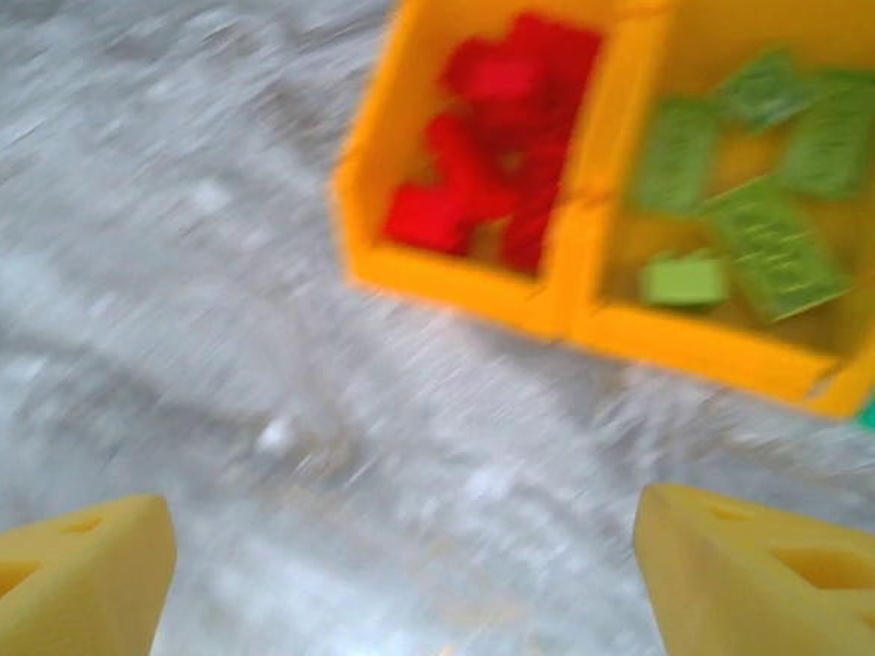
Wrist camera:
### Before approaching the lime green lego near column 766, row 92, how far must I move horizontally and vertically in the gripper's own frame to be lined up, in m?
The gripper should go 0.178 meters right and 0.042 meters up.

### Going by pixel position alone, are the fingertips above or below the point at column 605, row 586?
The fingertips appear above the point at column 605, row 586 in the shot.

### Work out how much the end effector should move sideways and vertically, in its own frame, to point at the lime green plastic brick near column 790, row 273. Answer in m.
Shift 0.177 meters right and 0.031 meters down.

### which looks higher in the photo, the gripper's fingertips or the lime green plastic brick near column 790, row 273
In the photo, the lime green plastic brick near column 790, row 273 appears higher than the gripper's fingertips.

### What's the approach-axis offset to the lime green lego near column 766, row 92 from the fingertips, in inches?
About 8.9 inches along the axis.

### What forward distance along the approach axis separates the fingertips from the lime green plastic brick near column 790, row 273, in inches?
Around 6.8 inches forward.

